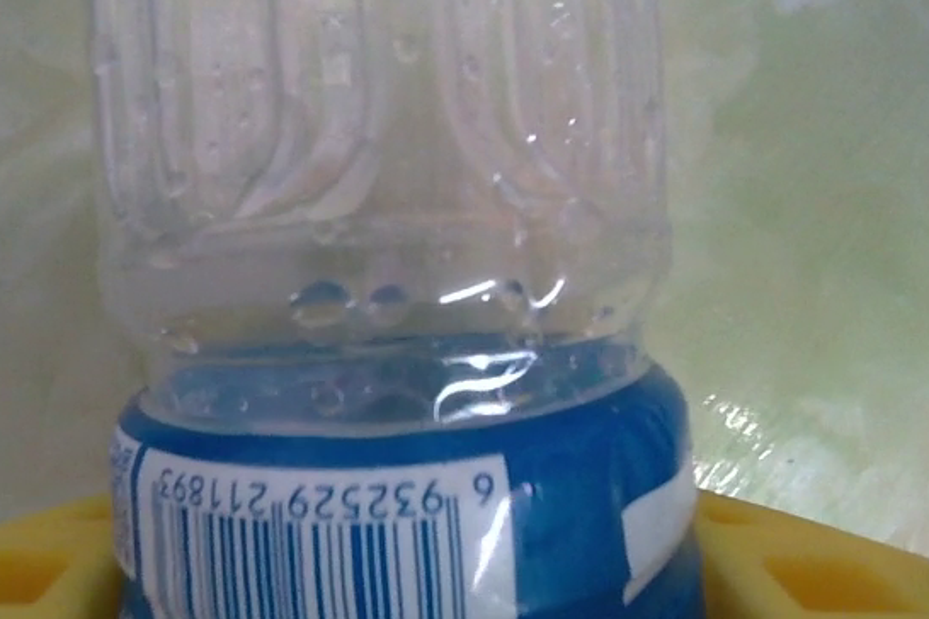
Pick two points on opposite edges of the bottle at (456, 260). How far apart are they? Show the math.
True size ~ 9.5 cm
Endpoints: (101, 281), (668, 249)
Apparent size = sqrt((668 - 101)**2 + (281 - 249)**2) = 568 px
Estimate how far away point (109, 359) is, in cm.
10.4
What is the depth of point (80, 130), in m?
0.104
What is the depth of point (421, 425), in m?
0.057
